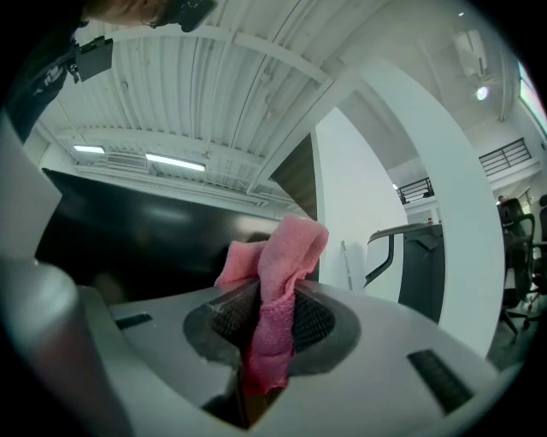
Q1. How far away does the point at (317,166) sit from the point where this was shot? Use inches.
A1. 49.4 in from the camera.

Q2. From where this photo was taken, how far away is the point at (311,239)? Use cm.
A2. I'd estimate 10.5 cm.

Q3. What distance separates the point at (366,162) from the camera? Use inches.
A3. 74.4 in from the camera.

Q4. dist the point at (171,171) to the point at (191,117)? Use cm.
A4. roughly 200.2 cm

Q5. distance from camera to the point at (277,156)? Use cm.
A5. Its depth is about 198.8 cm.

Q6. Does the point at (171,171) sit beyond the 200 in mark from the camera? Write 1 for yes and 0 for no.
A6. 0

